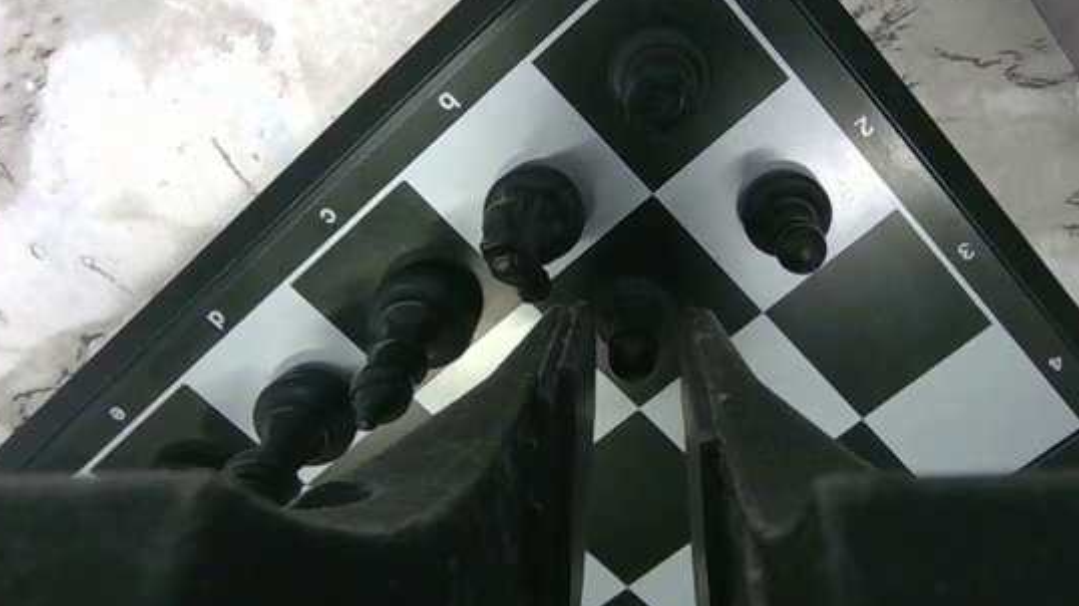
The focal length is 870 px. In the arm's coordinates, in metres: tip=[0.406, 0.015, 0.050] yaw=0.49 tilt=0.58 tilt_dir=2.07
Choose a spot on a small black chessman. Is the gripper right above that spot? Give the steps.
Small black chessman: at (646, 145)
Spot straight below the gripper: (639, 299)
Error right in the image ≈ 0.002 m
Error up in the image ≈ 0.029 m
Image right, in the arm's axes = (cos(yaw), sin(yaw)) = (cos(0.49), sin(0.49)) = (0.882, 0.471)
Image up, in the arm's axes = (-sin(yaw), cos(yaw)) = (-0.471, 0.882)
Move = error right × image right + error up × image up = 0.002 × (0.882, 0.471) + 0.029 × (-0.471, 0.882) = (-0.012, 0.027) m
Goal = tip + move = (0.406, 0.015) + (-0.012, 0.027) = (0.394, 0.042) m
Length of the move = √((-0.012)² + 0.027²) = 0.030 m
Lined up (within 0.02 m)? 0.030 ≥ 0.02, so no
